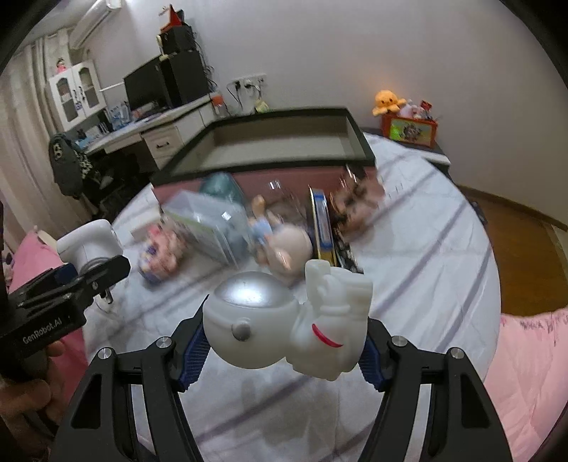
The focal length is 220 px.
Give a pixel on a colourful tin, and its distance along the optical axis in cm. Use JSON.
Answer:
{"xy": [409, 132], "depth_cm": 94.9}

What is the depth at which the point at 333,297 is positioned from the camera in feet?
0.248

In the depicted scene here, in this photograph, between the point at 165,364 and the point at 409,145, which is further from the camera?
the point at 409,145

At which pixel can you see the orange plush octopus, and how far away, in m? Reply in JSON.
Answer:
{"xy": [387, 101], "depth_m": 0.897}

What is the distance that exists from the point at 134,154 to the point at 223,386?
2185mm

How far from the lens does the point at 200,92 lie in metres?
1.126

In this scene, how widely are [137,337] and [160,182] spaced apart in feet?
0.622

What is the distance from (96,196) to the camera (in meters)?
1.362

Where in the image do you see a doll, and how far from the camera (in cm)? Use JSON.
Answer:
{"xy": [284, 246], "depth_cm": 17.1}

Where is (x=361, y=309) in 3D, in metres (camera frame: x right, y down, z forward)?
(0.030, 0.024, 0.075)

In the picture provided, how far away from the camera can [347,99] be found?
1.106m

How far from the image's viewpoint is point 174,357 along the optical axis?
0.067 m

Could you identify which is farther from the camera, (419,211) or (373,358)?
(419,211)

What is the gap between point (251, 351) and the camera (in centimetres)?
7.5

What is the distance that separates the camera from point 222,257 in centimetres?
19.6

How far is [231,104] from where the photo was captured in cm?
130.3

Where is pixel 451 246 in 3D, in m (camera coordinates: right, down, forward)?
(0.175, 0.003, 0.174)

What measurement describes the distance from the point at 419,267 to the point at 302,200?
0.137 m

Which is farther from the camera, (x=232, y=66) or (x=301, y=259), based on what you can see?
(x=232, y=66)

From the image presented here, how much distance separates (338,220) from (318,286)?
0.133 metres
